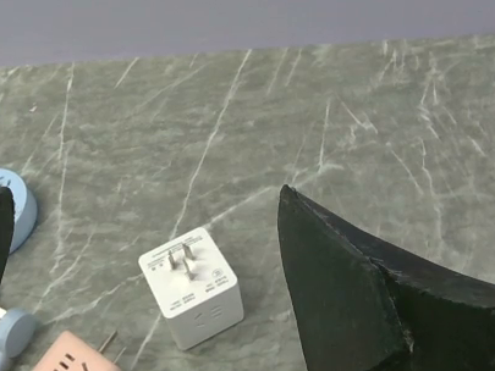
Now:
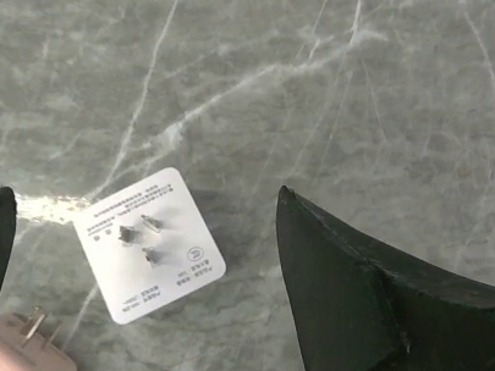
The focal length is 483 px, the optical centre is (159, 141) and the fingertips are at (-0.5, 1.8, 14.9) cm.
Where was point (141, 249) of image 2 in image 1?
[182, 272]
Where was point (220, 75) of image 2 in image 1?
[234, 194]
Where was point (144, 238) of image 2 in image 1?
[184, 266]
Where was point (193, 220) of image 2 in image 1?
[216, 255]
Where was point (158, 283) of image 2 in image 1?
[193, 291]
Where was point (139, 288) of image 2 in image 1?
[181, 295]
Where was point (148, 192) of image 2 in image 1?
[186, 241]
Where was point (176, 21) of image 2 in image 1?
[204, 166]
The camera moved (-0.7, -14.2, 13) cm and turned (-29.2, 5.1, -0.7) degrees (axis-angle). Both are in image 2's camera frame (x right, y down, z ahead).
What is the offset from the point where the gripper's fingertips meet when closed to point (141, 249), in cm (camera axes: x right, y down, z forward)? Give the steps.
Match in image 1: (182, 272)
Lens distortion: small
Corrected for the turn = (182, 272) rotated by (29.2, -5.1, 0.7) degrees = (138, 20)
Shift in y = 20 - 249 = -229 px
Pixels from centre = 20 - 141 = -121 px
Depth = (focal length × move down - pixels from centre × move ahead) / shift = (483 × (-14.2) - (-121) × 13) / (-229) = (-6858.6 - (-1573)) / (-229) = -5285.6 / (-229) = 23.1 cm
Right of the camera = (x - centre x) × depth / focal length = (141 - 159) × 23.1 / 483 = -0.9 cm
Down from the camera = (y - centre y) × depth / focal length = (249 - 141) × 23.1 / 483 = 5.2 cm
Offset = (right, down, depth) - fingertips = (-0.9, 5.2, 23.1) - (-0.5, 1.8, 14.9) = (-0.4, 3.4, 8.2) cm
Between the fingers? no
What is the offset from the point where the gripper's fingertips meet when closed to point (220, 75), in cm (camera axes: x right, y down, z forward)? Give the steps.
Match in image 1: (234, 194)
Lens distortion: small
Corrected for the turn = (234, 194) rotated by (29.2, -5.1, 0.7) degrees = (195, -62)
Shift in y = -62 - 75 = -137 px
Pixels from centre = -62 - 141 = -203 px
Depth = (focal length × move down - pixels from centre × move ahead) / shift = (483 × (-14.2) - (-203) × 13) / (-137) = (-6858.6 - (-2639)) / (-137) = -4219.6 / (-137) = 30.8 cm
Right of the camera = (x - centre x) × depth / focal length = (220 - 159) × 30.8 / 483 = 3.9 cm
Down from the camera = (y - centre y) × depth / focal length = (75 - 141) × 30.8 / 483 = -4.2 cm
Offset = (right, down, depth) - fingertips = (3.9, -4.2, 30.8) - (-0.5, 1.8, 14.9) = (4.4, -6.0, 15.9) cm
Between the fingers? no
